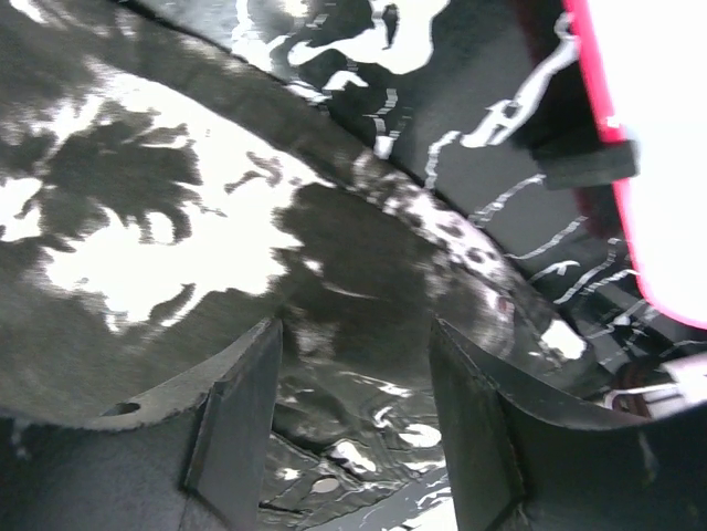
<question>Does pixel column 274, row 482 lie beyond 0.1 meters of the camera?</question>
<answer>yes</answer>
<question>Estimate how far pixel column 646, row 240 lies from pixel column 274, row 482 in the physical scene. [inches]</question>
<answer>9.9 inches</answer>
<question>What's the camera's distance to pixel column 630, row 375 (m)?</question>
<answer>0.206 meters</answer>
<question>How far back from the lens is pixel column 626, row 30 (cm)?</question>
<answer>12.2 centimeters</answer>
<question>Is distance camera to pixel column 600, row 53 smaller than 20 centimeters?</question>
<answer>yes</answer>
